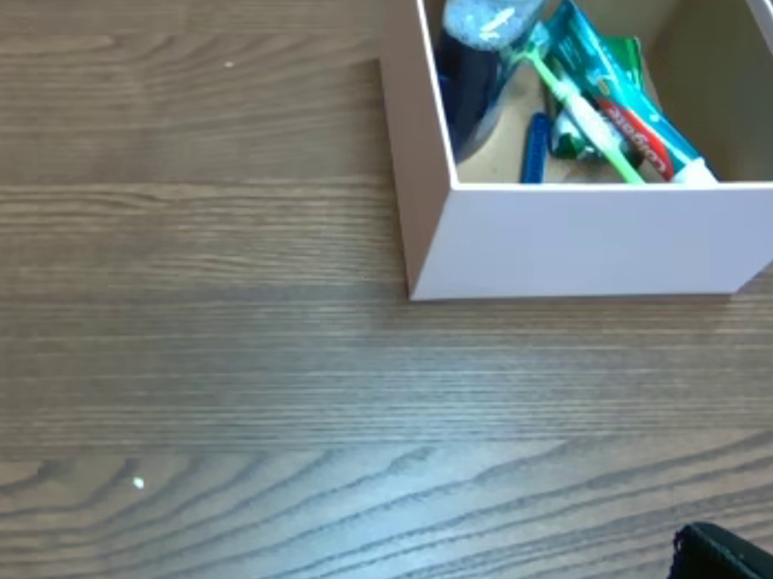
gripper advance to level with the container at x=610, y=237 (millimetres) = 244
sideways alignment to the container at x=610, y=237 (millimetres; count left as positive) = -135
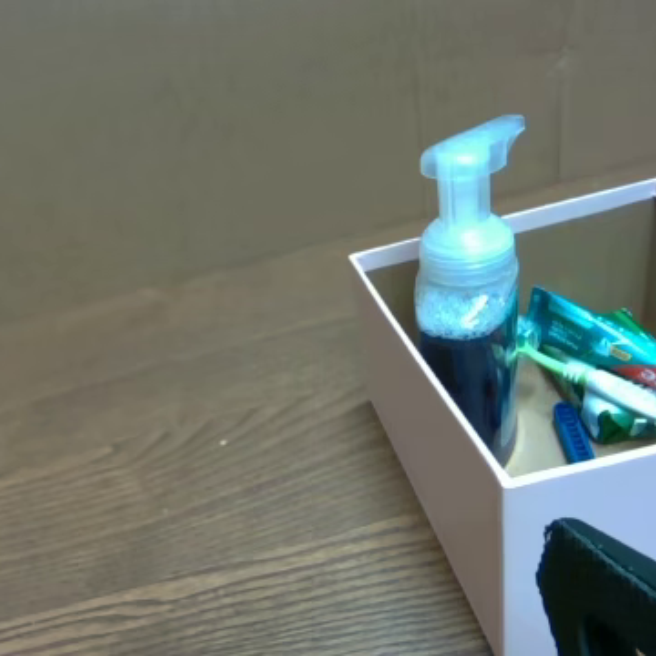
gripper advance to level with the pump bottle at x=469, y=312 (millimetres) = 169
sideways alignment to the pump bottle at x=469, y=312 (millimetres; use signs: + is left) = -95
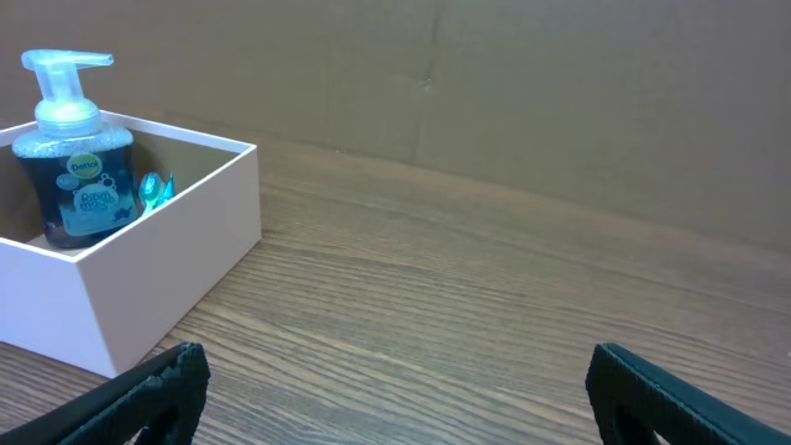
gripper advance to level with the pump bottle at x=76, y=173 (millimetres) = 244
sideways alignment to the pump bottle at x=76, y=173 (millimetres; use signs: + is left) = +266
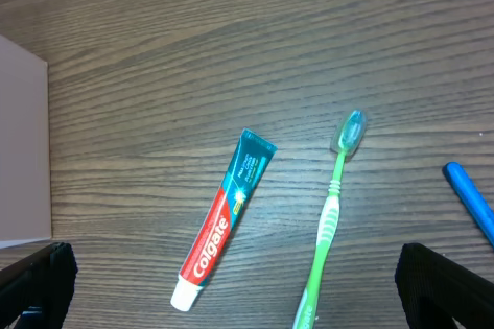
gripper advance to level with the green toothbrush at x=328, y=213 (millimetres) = 132
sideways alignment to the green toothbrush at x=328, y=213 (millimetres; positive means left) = -70
